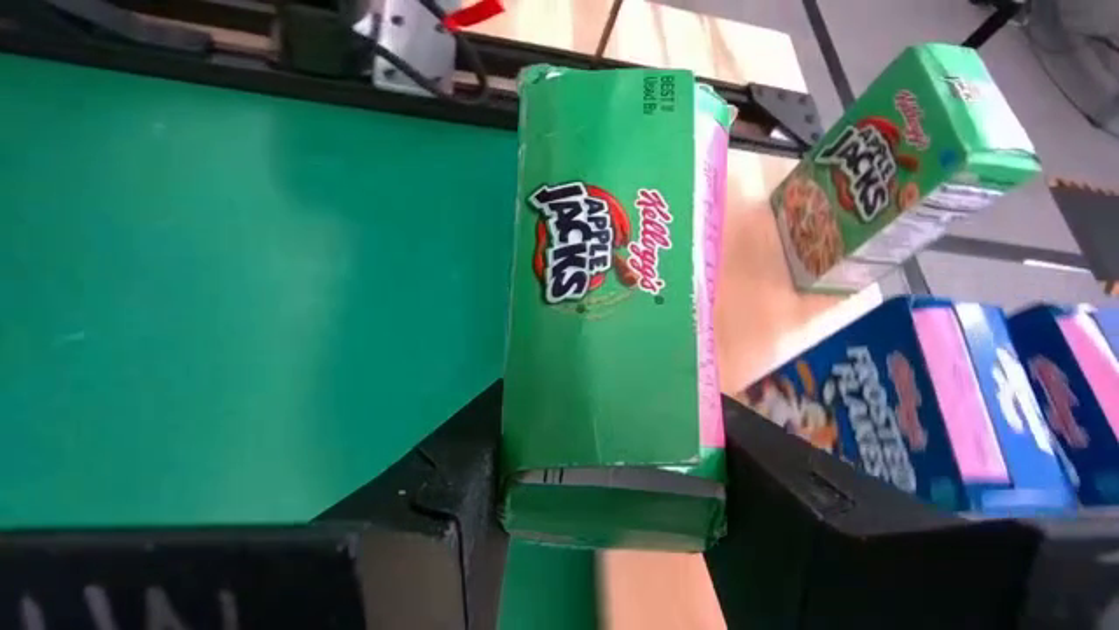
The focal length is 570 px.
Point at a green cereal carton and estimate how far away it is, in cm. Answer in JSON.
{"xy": [922, 154], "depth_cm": 25.8}
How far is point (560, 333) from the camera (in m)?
0.082
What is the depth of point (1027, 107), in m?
2.222
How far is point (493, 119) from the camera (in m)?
0.390
